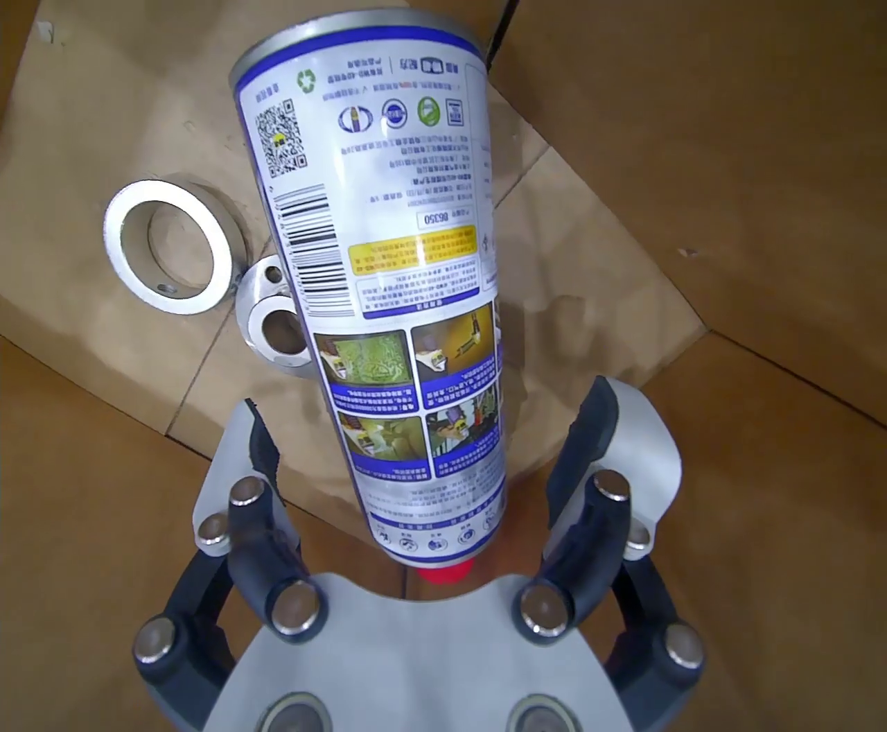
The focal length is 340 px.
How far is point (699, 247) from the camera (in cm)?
10.5
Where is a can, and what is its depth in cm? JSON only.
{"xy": [375, 276], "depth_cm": 8.0}
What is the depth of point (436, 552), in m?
0.11
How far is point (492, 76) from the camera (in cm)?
11.1
